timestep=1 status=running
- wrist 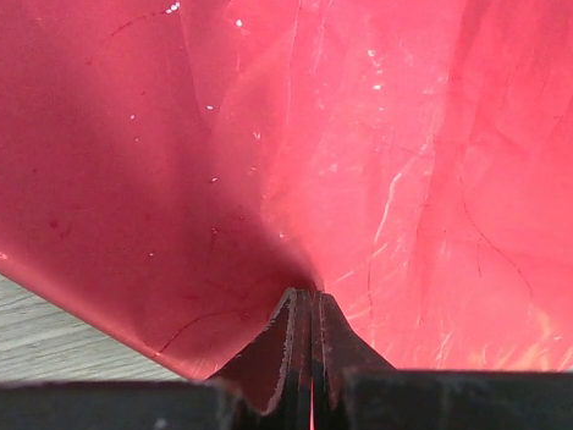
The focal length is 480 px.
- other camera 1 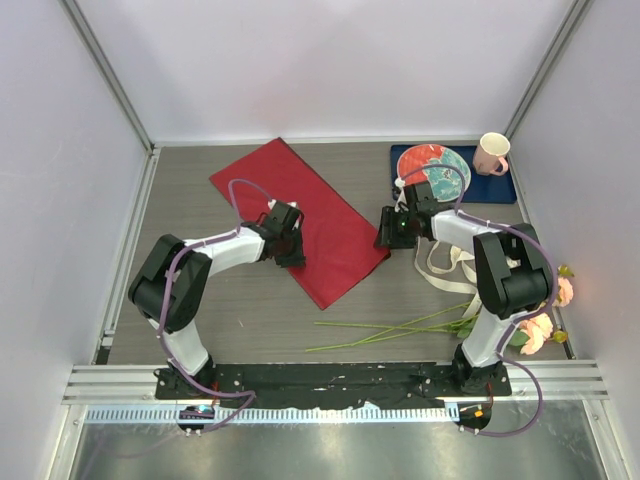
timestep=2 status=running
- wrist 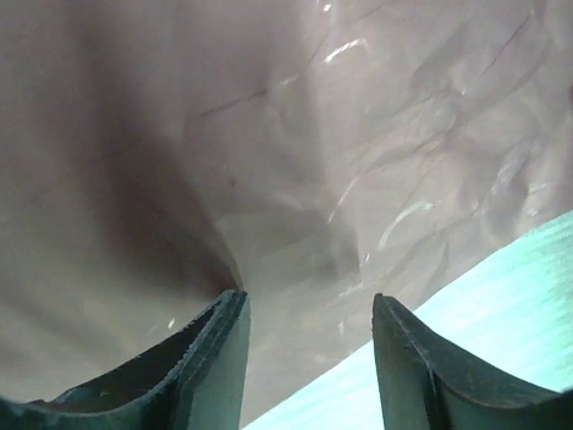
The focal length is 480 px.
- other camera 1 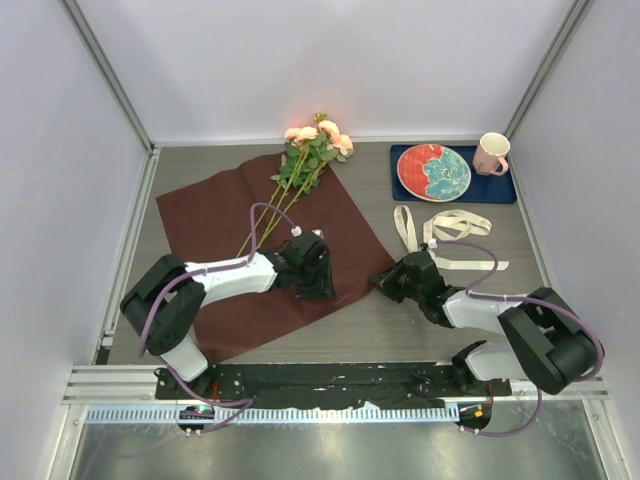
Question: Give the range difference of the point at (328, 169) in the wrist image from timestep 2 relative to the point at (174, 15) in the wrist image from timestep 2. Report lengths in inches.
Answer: The point at (328, 169) in the wrist image from timestep 2 sits 1.0 inches further back.

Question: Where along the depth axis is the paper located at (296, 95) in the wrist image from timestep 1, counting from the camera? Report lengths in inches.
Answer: I'd say 4.9 inches.

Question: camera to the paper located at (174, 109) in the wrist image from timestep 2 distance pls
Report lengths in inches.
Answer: 4.7 inches or so.

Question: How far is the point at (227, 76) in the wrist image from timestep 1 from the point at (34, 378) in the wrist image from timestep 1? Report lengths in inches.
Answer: Approximately 3.9 inches.

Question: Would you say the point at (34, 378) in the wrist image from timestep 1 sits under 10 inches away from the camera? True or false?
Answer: true

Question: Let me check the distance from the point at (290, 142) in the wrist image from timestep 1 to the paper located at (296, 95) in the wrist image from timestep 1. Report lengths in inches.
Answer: Estimated: 0.5 inches.

